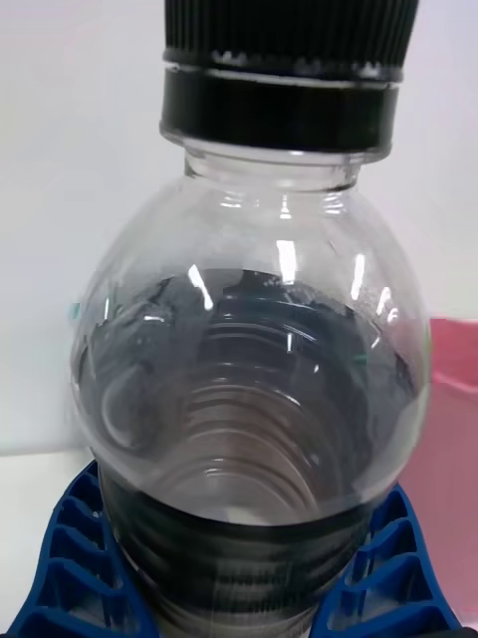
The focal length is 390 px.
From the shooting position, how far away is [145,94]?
376 mm

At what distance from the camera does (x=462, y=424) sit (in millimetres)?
259

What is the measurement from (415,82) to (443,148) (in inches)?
3.34

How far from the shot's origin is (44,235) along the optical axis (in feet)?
1.280

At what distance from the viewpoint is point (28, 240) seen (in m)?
0.388

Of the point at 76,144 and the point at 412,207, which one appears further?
the point at 412,207

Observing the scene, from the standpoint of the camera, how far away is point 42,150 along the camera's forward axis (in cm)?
36.4

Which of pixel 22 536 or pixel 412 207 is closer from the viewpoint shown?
pixel 22 536

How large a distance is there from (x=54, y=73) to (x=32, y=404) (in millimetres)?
342

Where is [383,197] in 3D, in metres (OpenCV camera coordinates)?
(0.179, -0.150, 0.476)

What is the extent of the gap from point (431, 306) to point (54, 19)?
538 millimetres

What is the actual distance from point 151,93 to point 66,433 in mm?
393

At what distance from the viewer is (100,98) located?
1.187 feet

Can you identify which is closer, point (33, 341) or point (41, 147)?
point (41, 147)

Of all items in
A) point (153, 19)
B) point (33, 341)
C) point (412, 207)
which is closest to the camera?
point (153, 19)

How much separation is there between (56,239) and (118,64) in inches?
6.86

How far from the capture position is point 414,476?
0.960 ft

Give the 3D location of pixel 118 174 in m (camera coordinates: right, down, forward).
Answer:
(-0.120, -0.147, 0.391)

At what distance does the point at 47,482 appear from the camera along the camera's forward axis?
44.0cm

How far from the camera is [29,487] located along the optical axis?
1.416 feet

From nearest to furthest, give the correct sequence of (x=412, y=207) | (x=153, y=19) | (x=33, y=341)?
(x=153, y=19) < (x=33, y=341) < (x=412, y=207)

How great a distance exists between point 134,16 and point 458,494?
474mm

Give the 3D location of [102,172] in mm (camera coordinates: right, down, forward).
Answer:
(-134, -147, 386)
